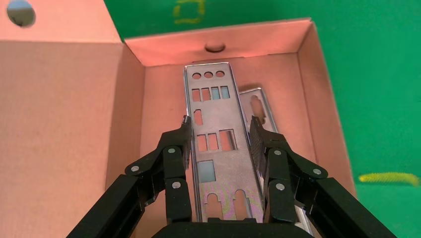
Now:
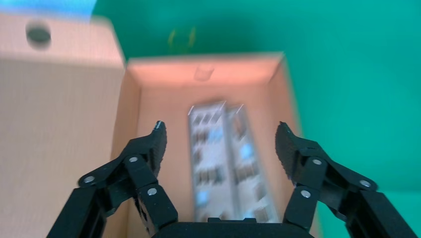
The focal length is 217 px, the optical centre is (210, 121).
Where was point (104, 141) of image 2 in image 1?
[100, 133]
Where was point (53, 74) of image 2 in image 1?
[41, 56]
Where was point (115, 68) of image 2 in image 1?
[110, 46]
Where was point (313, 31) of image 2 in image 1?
out of view
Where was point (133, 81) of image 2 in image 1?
[134, 62]
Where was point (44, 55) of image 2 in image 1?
[29, 35]
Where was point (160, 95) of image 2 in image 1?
[165, 77]
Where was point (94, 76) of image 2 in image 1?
[86, 57]
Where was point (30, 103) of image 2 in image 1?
[16, 91]
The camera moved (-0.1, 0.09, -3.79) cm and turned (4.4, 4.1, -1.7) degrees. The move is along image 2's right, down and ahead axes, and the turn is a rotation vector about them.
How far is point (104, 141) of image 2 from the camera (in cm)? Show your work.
Match in image 1: (100, 133)
Lens distortion: small
Without the rotation = (100, 133) rotated by (-4.4, -4.1, 1.7) degrees = (78, 147)
Parallax in x = 78 - 104 = -26 px
Pixels from centre = 78 - 210 = -132 px
Depth = (focal length · move right - pixels from centre · move ahead) / parallax = (217 · (-0.1) - (-132) · (-3.79)) / (-26) = (-21.7 - 500.28) / (-26) = -521.98 / (-26) = 20.1 cm
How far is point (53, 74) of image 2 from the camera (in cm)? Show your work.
Match in image 1: (41, 56)
Lens distortion: small
Without the rotation = (41, 56) rotated by (-4.4, -4.1, 1.7) degrees = (21, 65)
Parallax in x = 21 - 53 = -32 px
Pixels from centre = 21 - 210 = -189 px
Depth = (focal length · move right - pixels from centre · move ahead) / parallax = (217 · (-0.1) - (-189) · (-3.79)) / (-32) = (-21.7 - 716.31) / (-32) = -738.01 / (-32) = 23.1 cm
